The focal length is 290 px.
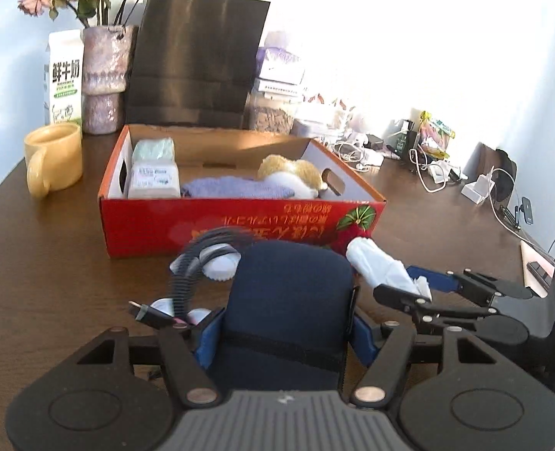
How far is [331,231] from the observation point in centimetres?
34.1

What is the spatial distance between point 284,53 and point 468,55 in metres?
0.763

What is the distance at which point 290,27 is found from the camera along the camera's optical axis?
0.592 m

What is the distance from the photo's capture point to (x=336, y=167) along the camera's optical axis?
440 millimetres

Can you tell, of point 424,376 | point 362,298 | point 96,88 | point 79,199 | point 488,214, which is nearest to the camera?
point 424,376

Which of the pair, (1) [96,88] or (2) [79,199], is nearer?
(2) [79,199]

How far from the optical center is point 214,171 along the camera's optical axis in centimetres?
46.1

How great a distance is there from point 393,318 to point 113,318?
27.4 centimetres

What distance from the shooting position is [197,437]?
43 millimetres

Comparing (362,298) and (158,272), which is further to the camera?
(362,298)

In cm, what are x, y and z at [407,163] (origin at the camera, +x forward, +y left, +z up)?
(82.7, -40.5, 19.9)

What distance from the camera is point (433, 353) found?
0.272 ft

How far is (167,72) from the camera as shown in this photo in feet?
1.622

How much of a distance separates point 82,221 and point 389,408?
35.4 cm

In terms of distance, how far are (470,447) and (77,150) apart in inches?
18.42

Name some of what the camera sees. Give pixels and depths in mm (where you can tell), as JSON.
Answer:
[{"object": "black braided cable coil", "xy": [185, 277]}, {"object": "purple cloth", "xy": [243, 188], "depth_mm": 368}, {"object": "dark navy pouch", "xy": [289, 288], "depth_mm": 136}, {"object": "red cardboard box", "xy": [142, 231], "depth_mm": 249}, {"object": "yellow mug", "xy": [54, 157], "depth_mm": 292}, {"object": "plush toy", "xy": [295, 169], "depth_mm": 403}]

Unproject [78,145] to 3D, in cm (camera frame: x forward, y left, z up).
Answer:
(33.1, 28.8, 12.0)

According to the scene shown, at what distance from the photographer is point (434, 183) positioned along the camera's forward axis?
0.761 meters
